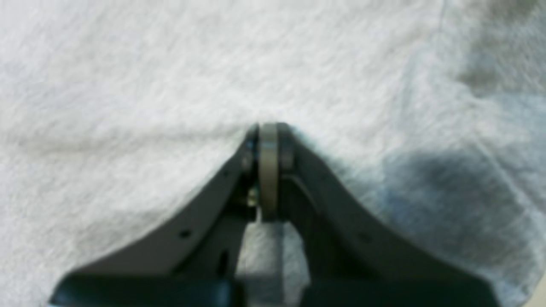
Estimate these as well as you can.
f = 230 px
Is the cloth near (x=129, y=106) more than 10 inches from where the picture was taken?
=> no
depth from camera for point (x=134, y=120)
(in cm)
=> 13.4 centimetres
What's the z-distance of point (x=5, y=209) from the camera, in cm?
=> 13.6 centimetres
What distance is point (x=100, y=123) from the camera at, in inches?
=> 5.2 inches
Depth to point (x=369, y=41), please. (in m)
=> 0.136 metres
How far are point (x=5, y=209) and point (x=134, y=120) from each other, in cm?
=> 9.6 centimetres
